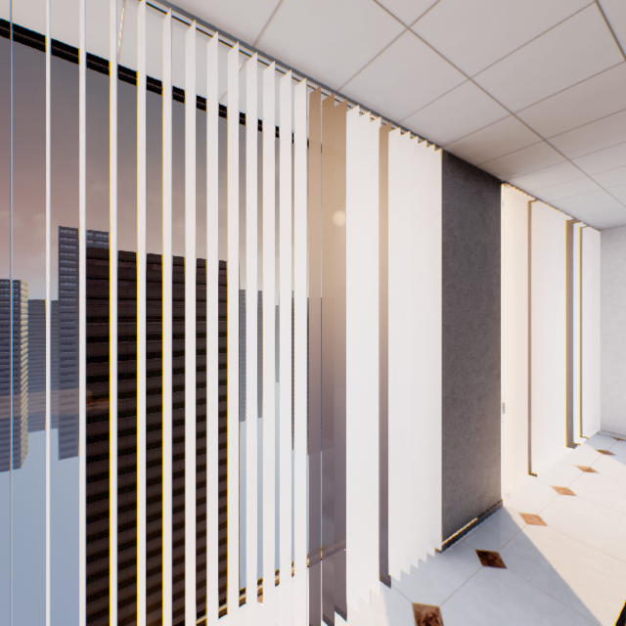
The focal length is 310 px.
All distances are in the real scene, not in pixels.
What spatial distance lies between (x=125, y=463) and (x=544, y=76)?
2477 inches

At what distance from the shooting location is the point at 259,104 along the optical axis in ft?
6.00

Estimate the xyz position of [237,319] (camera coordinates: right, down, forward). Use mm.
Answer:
(-14743, 1237, 60875)

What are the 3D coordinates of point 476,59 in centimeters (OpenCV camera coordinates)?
(79, -122, 150)

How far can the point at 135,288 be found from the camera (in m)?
50.9

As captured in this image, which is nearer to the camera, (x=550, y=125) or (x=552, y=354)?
(x=550, y=125)

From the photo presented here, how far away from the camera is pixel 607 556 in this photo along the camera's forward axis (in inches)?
90.4

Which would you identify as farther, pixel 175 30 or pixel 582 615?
pixel 582 615

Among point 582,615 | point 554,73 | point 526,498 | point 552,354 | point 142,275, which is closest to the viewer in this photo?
point 554,73

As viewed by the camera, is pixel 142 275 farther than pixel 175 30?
Yes

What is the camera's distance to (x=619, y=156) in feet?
7.98

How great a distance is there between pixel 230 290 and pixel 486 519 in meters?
60.3

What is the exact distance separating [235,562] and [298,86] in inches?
3092

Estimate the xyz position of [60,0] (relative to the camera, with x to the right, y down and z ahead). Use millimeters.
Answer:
(-988, -1221, 1223)

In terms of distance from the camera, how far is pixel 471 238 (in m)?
2.60

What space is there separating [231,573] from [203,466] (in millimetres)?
22737

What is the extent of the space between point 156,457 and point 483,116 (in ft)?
207

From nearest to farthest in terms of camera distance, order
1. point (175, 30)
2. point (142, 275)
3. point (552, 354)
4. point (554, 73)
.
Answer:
point (175, 30), point (554, 73), point (552, 354), point (142, 275)

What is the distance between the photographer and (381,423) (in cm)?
262

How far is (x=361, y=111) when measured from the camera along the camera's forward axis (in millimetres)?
1854

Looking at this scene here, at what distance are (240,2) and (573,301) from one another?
227 inches

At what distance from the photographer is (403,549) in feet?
7.75

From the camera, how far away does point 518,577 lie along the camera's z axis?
2109 mm
